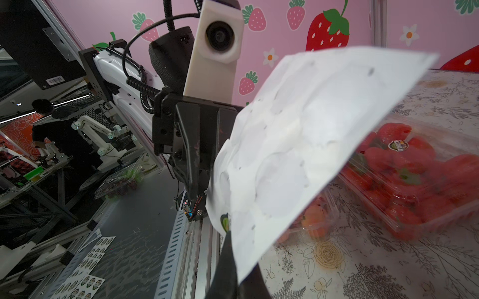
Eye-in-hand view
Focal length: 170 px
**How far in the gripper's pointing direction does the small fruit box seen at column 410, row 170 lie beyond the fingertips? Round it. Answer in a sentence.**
Along the gripper's pointing direction, the small fruit box seen at column 410, row 170 lies ahead of the fingertips by 5 inches.

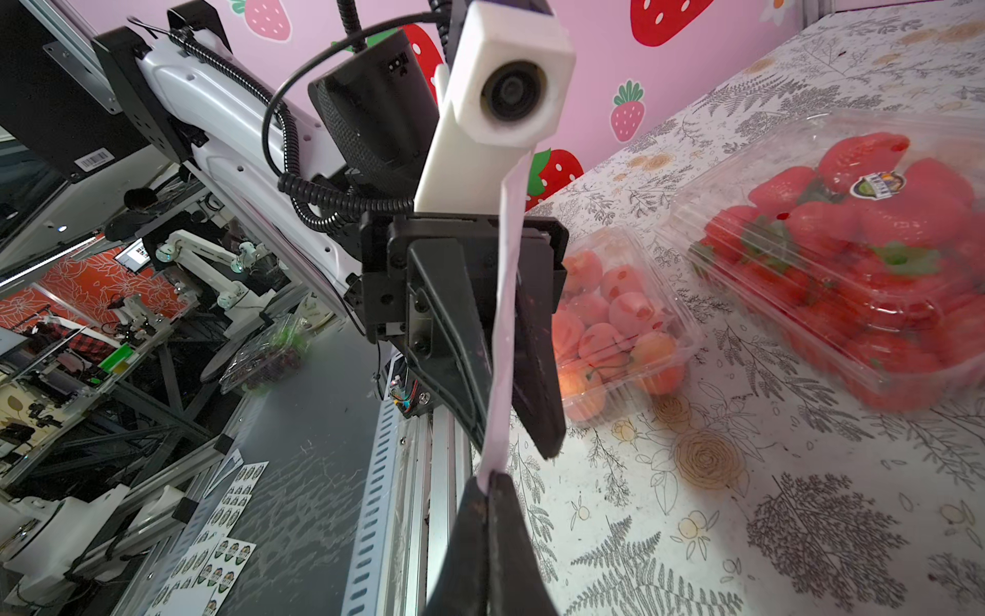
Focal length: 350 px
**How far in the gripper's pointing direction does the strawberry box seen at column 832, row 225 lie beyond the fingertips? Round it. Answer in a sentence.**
Along the gripper's pointing direction, the strawberry box seen at column 832, row 225 lies ahead of the fingertips by 6 inches.

